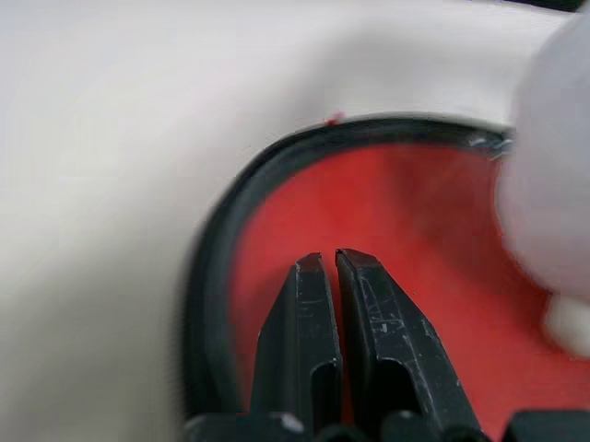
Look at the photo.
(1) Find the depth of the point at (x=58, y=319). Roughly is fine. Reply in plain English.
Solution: The point at (x=58, y=319) sits about 107 millimetres away.
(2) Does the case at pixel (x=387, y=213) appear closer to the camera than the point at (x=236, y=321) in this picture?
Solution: No
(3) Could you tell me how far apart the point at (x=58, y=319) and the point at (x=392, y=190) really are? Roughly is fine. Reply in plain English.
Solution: Roughly 117 millimetres in a straight line.
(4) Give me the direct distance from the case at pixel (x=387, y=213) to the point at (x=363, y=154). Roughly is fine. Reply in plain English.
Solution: That's roughly 29 millimetres.
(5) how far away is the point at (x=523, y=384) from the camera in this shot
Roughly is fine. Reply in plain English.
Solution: About 90 millimetres from the camera.
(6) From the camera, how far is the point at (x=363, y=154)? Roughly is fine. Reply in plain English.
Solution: That's 143 millimetres.
